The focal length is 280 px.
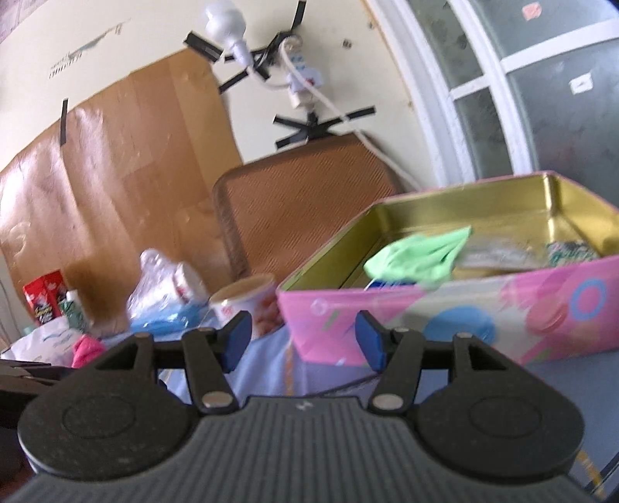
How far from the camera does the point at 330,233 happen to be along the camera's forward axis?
0.534 meters

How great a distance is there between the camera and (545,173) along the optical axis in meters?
0.290

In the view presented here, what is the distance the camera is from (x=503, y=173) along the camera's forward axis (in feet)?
1.455

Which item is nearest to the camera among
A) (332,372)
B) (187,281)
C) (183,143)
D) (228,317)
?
(332,372)

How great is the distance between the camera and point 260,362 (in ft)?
0.838

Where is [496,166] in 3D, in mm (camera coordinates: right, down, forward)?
(381, -159, 455)

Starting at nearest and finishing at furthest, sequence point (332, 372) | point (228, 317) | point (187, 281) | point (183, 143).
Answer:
1. point (332, 372)
2. point (228, 317)
3. point (187, 281)
4. point (183, 143)

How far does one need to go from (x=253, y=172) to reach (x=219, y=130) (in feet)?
0.393

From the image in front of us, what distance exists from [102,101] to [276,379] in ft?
2.188

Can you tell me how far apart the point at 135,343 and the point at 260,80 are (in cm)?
59.1

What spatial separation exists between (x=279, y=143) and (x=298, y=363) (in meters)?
0.446

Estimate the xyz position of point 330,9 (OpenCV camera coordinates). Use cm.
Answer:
(6.6, -56.5, 50.9)

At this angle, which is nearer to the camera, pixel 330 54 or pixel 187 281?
pixel 187 281

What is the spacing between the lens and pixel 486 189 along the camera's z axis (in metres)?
0.358

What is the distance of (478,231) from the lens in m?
0.365

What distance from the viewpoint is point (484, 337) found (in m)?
0.143

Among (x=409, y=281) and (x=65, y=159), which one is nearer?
(x=409, y=281)

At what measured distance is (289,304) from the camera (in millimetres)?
220

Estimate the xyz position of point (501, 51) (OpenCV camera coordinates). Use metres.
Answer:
(0.302, -0.297, 0.279)

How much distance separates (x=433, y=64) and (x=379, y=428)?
2.196 ft

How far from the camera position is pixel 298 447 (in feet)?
0.140

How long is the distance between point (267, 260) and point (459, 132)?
1.588 feet

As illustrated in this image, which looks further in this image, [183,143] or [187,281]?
[183,143]
